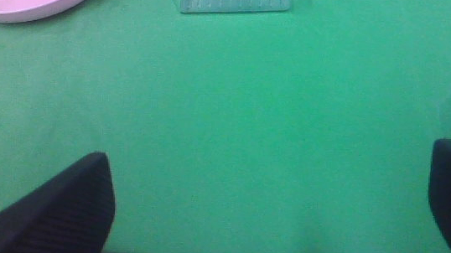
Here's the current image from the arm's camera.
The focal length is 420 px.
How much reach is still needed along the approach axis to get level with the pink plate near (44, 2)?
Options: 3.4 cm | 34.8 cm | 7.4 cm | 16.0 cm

34.8 cm

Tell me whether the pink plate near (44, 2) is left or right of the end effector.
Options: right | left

left

